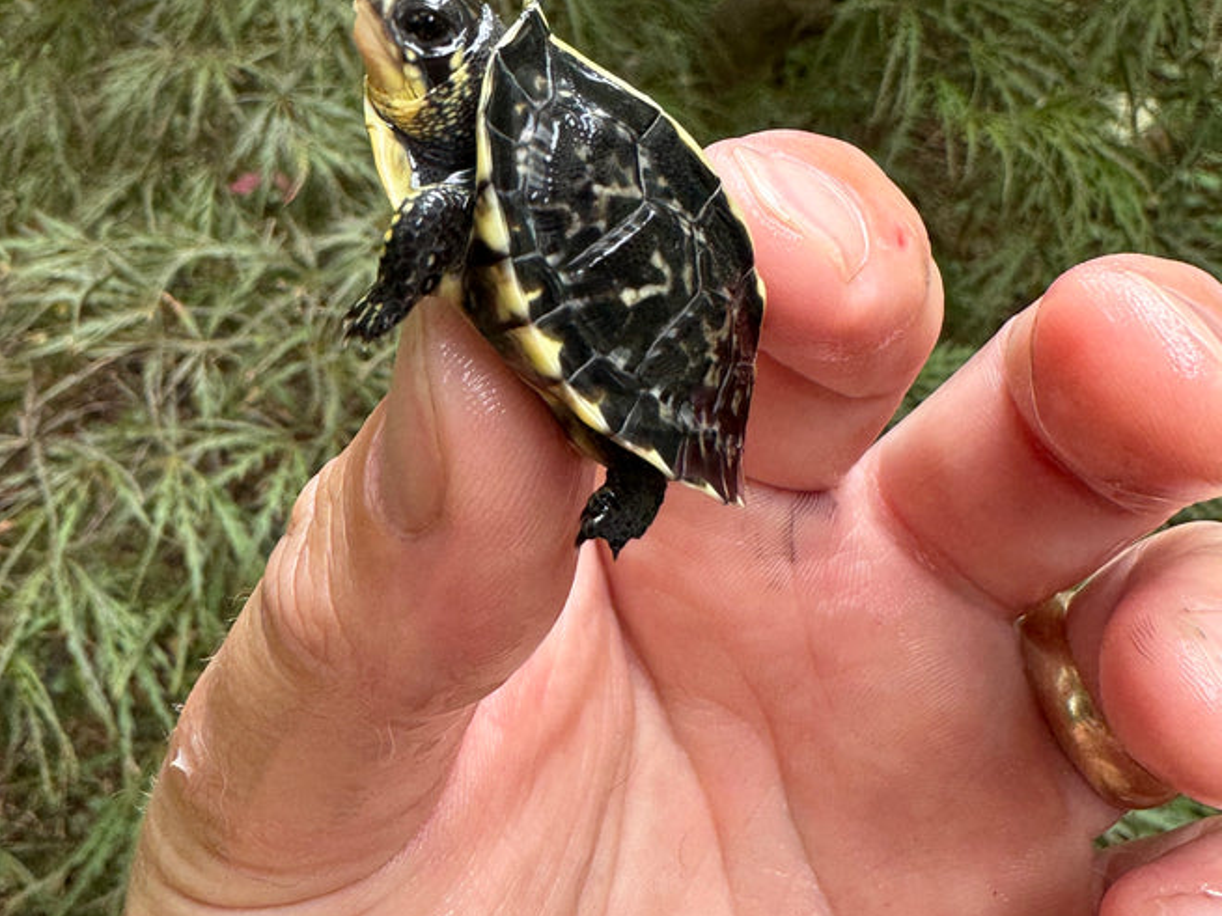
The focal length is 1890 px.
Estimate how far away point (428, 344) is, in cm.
10.7
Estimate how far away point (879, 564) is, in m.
0.132
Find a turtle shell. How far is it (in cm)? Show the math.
Location: (614, 263)
Edges: (513, 28), (721, 497)
Apparent size = √((721 − 513)² + (497 − 28)²) = 513 px
Actual size ≈ 3.2 cm
Depth = focal length × actual size ÷ apparent size = 1890 × 3.2 ÷ 513 = 11.8 cm
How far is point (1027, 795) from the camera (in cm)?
12.5
